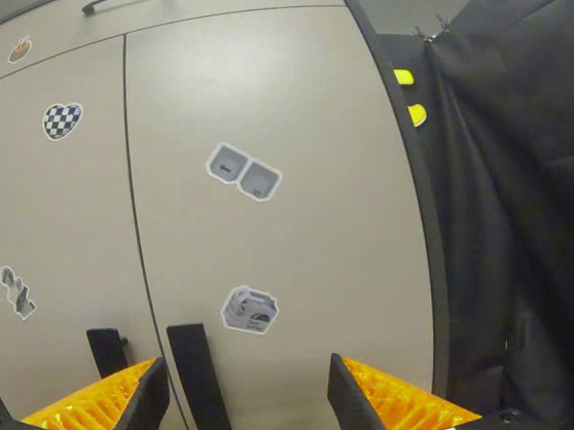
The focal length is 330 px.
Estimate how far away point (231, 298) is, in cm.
22.5
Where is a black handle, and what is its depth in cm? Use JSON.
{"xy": [187, 337], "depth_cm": 21.1}
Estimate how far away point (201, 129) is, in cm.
23.0
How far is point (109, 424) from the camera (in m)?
0.084
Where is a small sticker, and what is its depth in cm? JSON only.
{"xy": [251, 307], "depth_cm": 22.6}
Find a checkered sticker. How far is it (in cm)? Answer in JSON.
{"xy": [64, 114], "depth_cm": 23.0}
